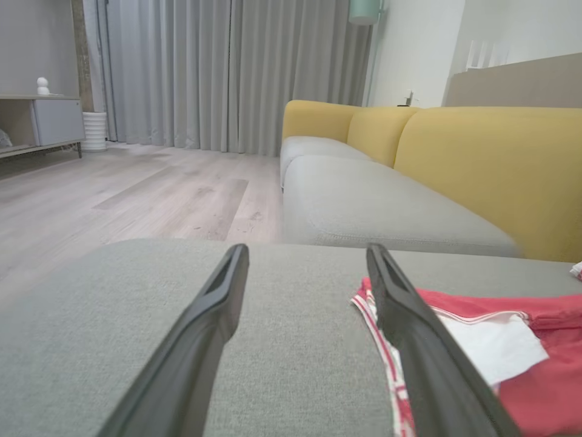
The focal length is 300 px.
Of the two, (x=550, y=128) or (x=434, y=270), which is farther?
(x=550, y=128)

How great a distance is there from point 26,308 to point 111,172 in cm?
228.5

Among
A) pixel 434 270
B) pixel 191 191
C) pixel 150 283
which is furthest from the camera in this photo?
pixel 191 191

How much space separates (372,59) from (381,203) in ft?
9.801

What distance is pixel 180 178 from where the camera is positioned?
2.262 meters

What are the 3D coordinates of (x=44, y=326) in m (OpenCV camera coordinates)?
(-0.227, 0.099, 0.270)

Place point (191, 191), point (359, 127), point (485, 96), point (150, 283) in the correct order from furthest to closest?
point (359, 127)
point (191, 191)
point (485, 96)
point (150, 283)

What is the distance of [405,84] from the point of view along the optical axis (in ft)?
7.565

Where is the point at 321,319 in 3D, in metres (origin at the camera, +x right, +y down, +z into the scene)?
(0.031, 0.103, 0.297)

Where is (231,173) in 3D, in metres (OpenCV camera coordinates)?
(-0.503, -0.385, 2.582)

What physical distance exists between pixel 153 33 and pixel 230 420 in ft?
12.836

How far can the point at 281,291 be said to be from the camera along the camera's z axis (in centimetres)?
34.0

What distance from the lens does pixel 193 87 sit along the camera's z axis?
3.377 meters

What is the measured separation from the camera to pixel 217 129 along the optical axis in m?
3.529

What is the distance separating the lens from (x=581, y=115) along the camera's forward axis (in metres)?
0.669

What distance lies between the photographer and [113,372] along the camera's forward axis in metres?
0.224

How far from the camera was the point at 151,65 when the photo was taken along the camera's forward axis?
10.806 ft

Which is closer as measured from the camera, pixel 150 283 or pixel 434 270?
pixel 150 283

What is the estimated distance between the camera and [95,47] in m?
3.164

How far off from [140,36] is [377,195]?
11.496 ft

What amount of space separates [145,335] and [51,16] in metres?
3.369

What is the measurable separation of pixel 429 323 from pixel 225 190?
6.778 ft

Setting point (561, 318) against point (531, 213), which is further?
point (531, 213)
